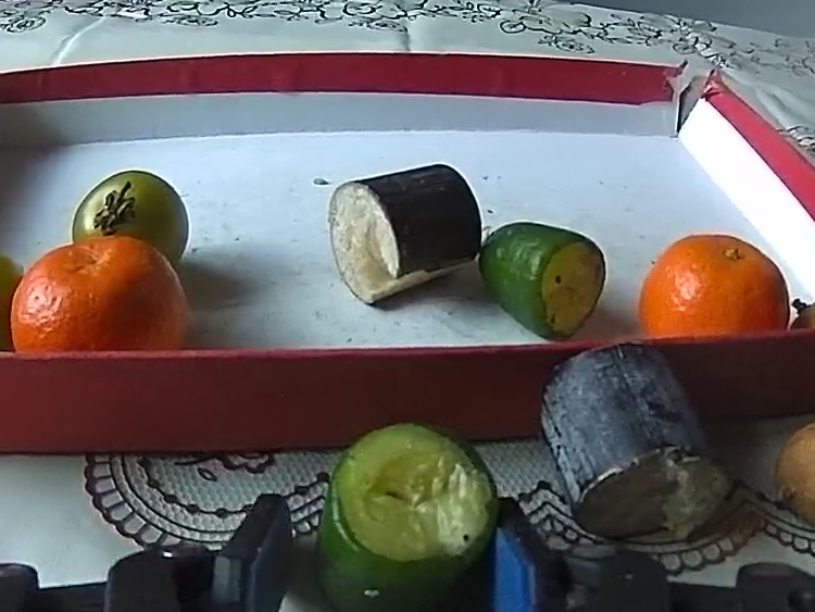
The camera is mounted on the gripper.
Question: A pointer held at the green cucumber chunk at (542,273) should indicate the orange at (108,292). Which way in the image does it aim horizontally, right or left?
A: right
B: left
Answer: B

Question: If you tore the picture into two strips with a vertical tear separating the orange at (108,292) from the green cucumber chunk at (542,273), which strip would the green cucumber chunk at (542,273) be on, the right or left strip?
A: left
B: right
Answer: B

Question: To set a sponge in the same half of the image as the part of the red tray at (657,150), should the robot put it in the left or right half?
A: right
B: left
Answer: A

